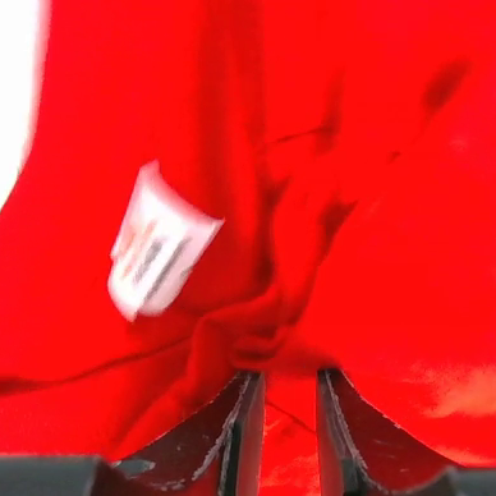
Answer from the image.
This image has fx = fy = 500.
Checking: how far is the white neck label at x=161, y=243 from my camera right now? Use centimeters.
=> Around 11.5 centimeters
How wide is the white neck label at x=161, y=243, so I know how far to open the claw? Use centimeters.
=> Around 1.9 centimeters
